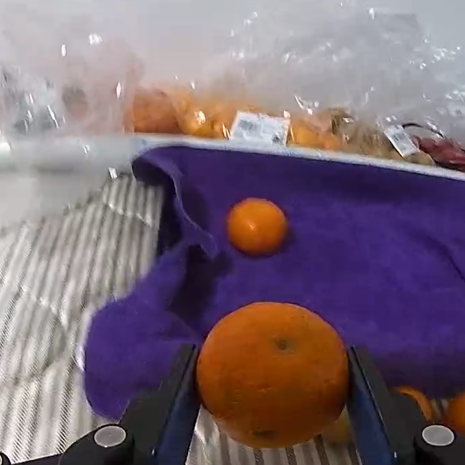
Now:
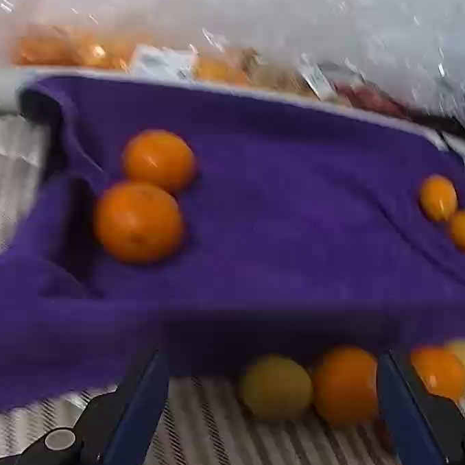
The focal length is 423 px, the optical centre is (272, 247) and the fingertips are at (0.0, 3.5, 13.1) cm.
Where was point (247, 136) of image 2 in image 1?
[335, 197]
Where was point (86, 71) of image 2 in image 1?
[190, 140]
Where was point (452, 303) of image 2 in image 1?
out of view
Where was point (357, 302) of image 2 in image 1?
[422, 346]
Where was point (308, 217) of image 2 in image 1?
[387, 270]
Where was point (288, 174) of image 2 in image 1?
[370, 232]
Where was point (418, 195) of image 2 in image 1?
out of view
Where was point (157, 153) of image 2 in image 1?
[255, 218]
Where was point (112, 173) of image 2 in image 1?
[218, 235]
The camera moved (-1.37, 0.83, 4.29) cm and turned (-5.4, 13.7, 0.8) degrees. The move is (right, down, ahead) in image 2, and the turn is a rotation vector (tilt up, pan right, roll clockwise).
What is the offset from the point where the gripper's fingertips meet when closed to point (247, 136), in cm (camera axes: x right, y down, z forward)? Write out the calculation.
Match in image 1: (335, 197)
Lens distortion: too large to triangulate
Depth by eye ≈ 32.1 cm
Right of the camera ≈ -2.0 cm
Down from the camera ≈ -8.7 cm
From the fingertips = (right, down, depth) − fingertips = (-2.0, -8.7, 32.1) − (0.0, 3.5, 13.1) = (-2.0, -12.2, 19.0) cm
Is that point where the fingertips would close? no
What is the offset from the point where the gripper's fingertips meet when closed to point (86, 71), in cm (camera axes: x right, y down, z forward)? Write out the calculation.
Match in image 1: (190, 140)
Lens distortion: too large to triangulate
Depth by eye ≈ 27.2 cm
Right of the camera ≈ -13.9 cm
Down from the camera ≈ -13.0 cm
From the fingertips = (right, down, depth) − fingertips = (-13.9, -13.0, 27.2) − (0.0, 3.5, 13.1) = (-13.9, -16.5, 14.1) cm
Is that point where the fingertips would close? no
